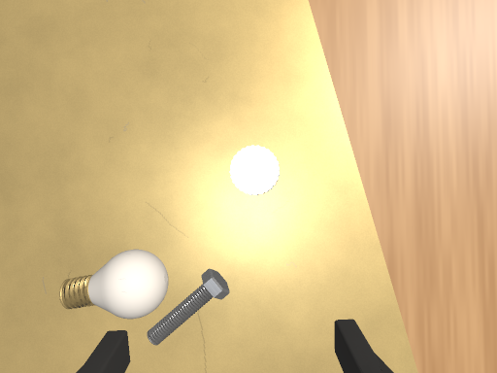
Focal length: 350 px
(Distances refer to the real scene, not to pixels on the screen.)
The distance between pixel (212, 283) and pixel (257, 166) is 68 mm.
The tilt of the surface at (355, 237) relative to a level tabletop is 0°.
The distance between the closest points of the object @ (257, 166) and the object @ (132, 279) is 58 mm.
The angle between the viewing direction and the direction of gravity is 5°.
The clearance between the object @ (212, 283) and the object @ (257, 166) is 47 mm.
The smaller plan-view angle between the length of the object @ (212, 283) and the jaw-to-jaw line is 38°.
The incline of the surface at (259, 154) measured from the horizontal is 0°.
